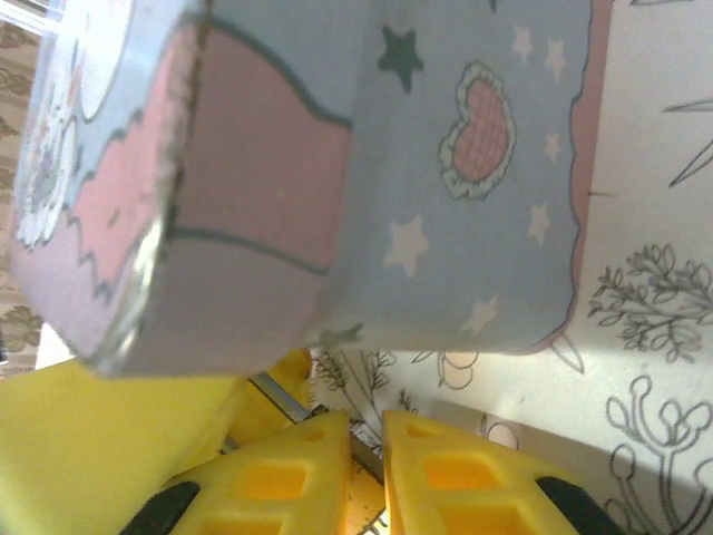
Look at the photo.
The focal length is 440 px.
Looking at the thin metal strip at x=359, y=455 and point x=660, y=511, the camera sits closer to point x=660, y=511.
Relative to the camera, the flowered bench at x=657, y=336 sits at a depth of 69 mm.
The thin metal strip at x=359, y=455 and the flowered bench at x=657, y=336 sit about 61 mm from each other.
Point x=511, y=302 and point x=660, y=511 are 40 mm apart.
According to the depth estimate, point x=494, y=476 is 66 mm from the camera.
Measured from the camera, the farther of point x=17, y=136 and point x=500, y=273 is point x=17, y=136.
